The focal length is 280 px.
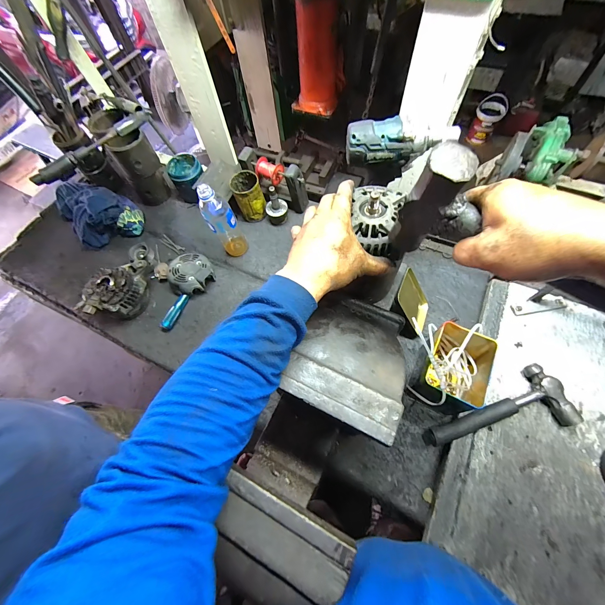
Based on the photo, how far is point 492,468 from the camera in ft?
1.527

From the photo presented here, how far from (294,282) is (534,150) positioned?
754mm

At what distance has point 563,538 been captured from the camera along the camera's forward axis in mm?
420

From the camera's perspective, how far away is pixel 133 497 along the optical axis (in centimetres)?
17.9

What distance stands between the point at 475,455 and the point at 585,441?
18.5 cm

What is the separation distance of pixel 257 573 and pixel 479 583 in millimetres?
219

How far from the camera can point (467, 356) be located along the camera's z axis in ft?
1.736

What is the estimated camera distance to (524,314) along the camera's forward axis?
571 millimetres

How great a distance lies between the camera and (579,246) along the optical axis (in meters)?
0.190

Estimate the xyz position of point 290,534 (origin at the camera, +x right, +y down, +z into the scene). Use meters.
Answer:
(-0.011, 0.213, 0.254)

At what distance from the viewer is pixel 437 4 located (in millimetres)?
453

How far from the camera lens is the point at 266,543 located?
0.253 m

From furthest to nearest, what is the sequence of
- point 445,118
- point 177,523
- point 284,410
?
point 445,118, point 284,410, point 177,523

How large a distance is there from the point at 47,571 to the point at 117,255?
804 mm

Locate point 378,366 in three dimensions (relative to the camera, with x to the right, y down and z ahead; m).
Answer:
(0.092, 0.077, 0.332)

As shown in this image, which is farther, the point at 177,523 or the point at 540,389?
the point at 540,389

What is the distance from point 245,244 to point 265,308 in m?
0.493

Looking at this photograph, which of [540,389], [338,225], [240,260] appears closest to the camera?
[338,225]

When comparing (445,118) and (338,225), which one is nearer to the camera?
(338,225)

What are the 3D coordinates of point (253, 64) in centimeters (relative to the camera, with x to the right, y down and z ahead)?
(-17.2, -83.0, 96.5)

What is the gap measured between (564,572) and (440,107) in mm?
817

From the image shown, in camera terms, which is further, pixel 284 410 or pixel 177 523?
pixel 284 410

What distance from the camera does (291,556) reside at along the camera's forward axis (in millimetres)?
248
